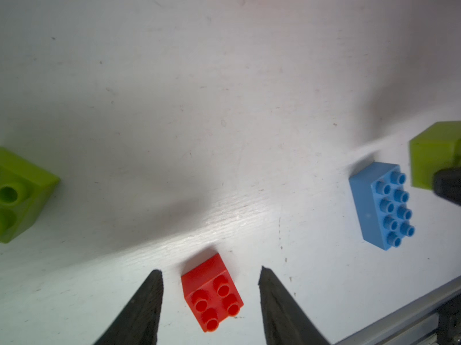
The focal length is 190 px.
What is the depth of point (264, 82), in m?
0.132
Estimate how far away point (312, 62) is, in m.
0.138
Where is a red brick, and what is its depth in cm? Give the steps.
Position in the image: (212, 293)
Endpoints: (189, 307), (232, 282)
Apparent size = sqrt((232 - 189)**2 + (307 - 282)**2) = 50 px
True size ~ 3.1 cm
Depth = focal length * true size / apparent size = 190 * 3.1 / 50 = 11.8 cm
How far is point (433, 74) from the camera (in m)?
0.168
